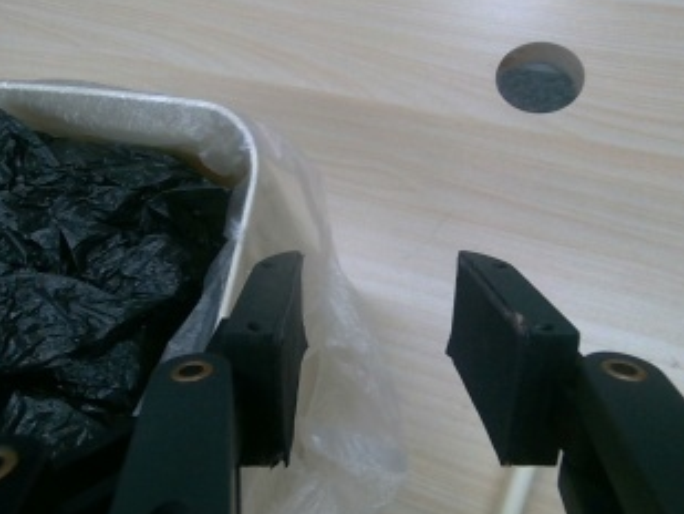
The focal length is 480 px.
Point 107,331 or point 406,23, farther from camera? point 406,23
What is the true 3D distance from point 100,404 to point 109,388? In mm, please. ~5 mm
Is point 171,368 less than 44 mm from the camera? no
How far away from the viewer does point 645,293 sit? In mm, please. ~243 mm
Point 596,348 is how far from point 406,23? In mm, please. ~229 mm
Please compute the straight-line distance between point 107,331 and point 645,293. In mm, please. ~245 mm
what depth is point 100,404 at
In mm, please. ~138 mm
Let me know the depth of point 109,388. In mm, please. ~139 mm
